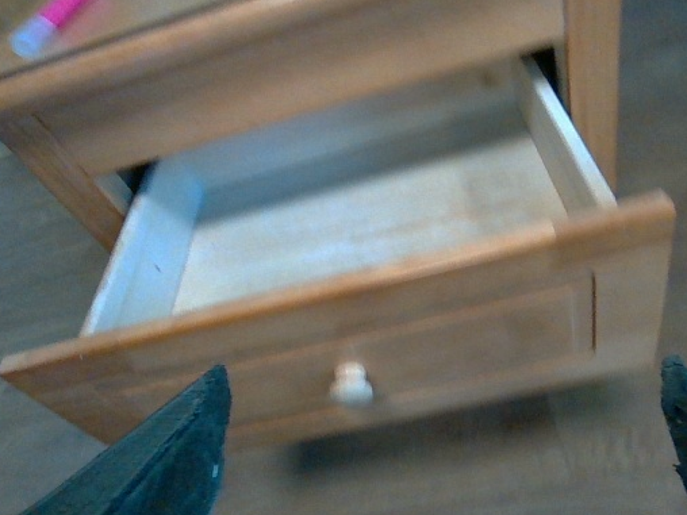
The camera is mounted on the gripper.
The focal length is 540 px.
[request] Question for the scene: gripper goes 30 centimetres ahead in its facing direction — is the honey-wood drawer near (472, 330) still beyond it? True or false?
[reply] False
[request] What lateral correction lines the TCP up with the honey-wood drawer near (472, 330), in cm? Leave out the unit. Count right as positive.
[reply] +3.7
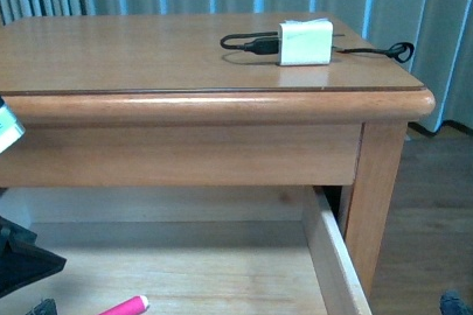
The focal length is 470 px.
[request] Question for the scene: gripper goes 60 centimetres ahead in its facing direction — is the open drawer near (181, 273) still beyond it? True or false?
[reply] False
[request] What lateral correction lines the TCP up with the open drawer near (181, 273), in cm? Leave out the unit. Positive means right.
[reply] -3.3
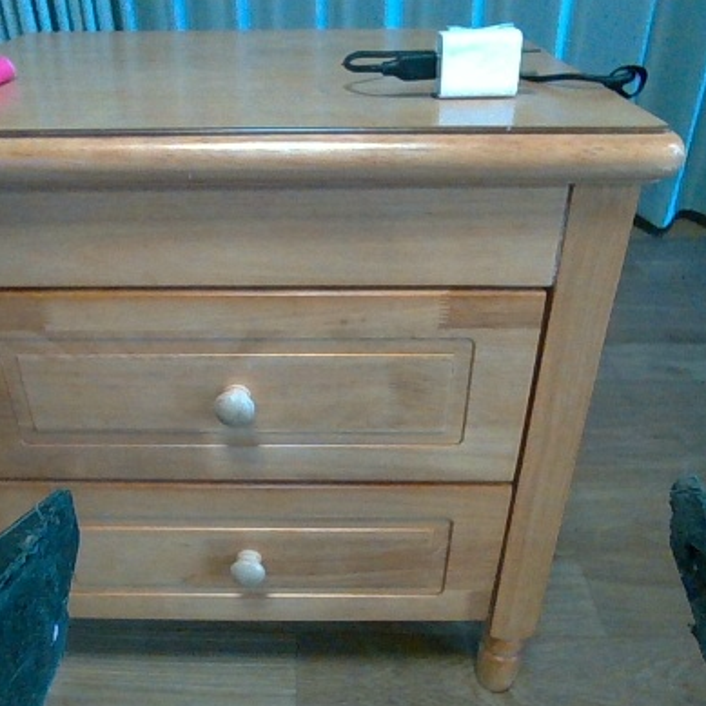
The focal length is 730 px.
[request] Question for the scene: gripper goes 30 centimetres ahead in its facing direction — is the white charger near (481, 60) still beyond it? True or false?
[reply] True
[request] What lateral correction lines the TCP up with the drawer near (238, 382), in cm? Leave out the unit. Count right as positive.
[reply] -4.9
